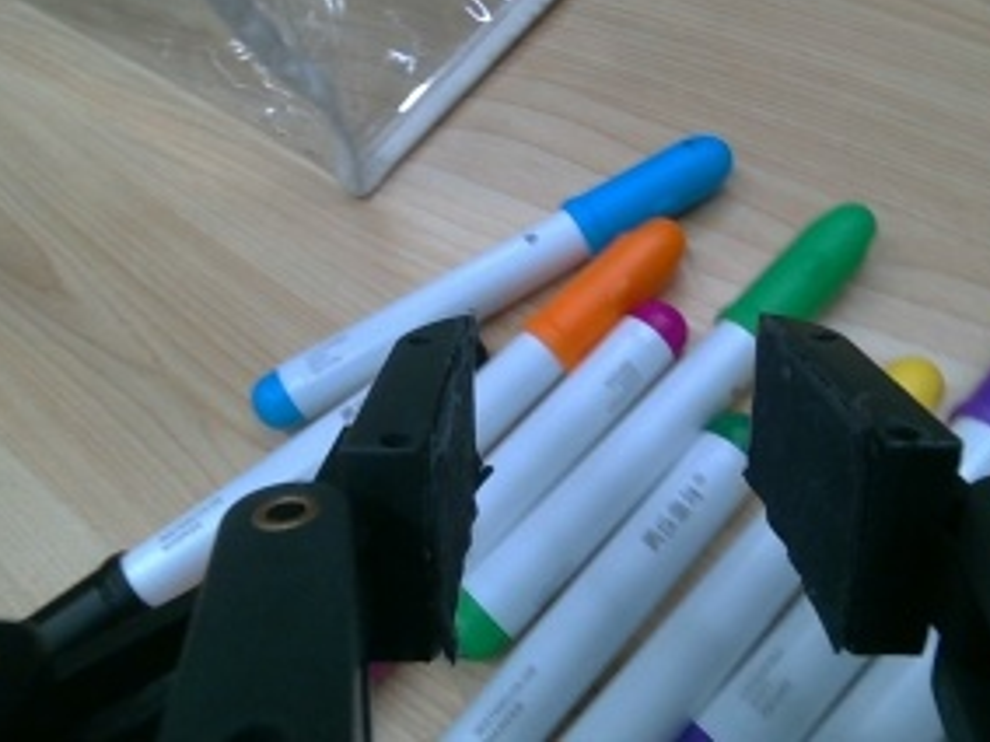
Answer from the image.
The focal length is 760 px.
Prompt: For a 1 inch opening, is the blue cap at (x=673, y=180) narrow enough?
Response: Yes.

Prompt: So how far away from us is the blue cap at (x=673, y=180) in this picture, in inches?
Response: 7.7 inches.

